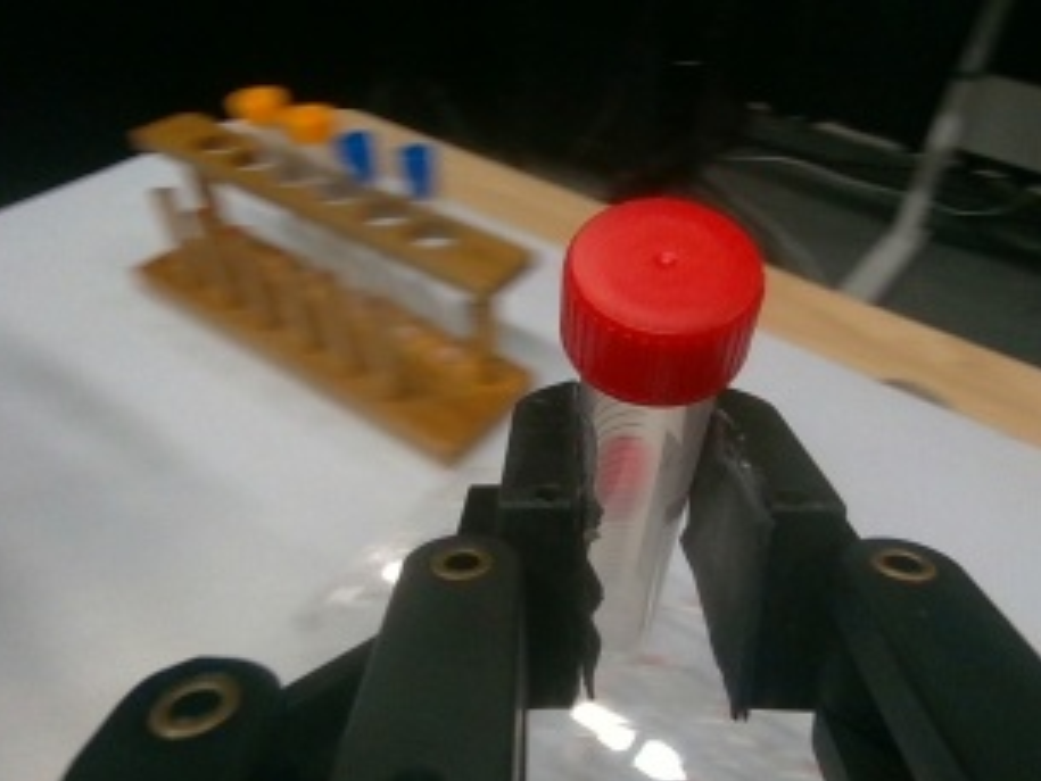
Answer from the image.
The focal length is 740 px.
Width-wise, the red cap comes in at 1.6 centimeters.
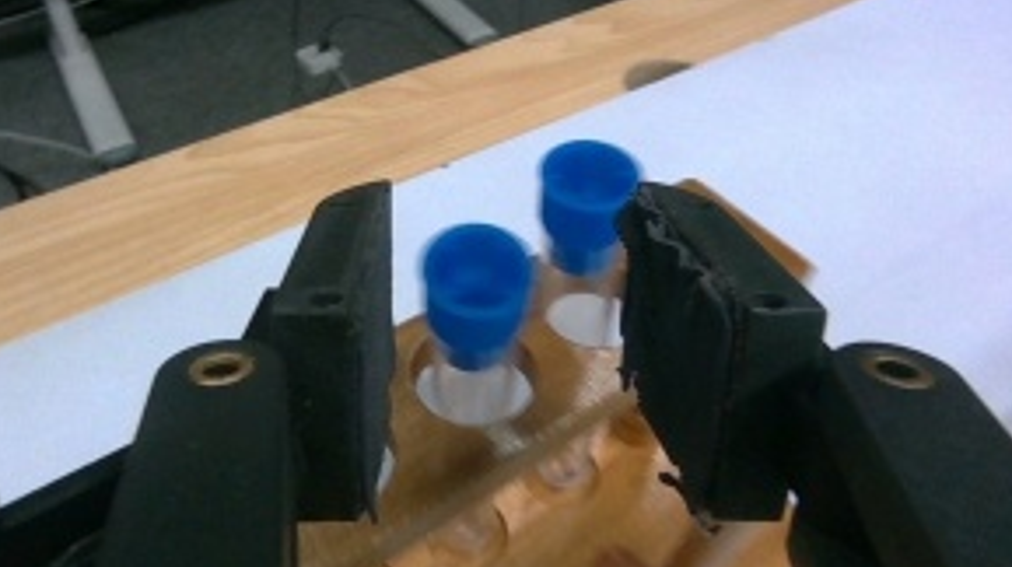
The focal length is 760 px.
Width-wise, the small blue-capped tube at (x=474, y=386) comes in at 1.2 centimeters.
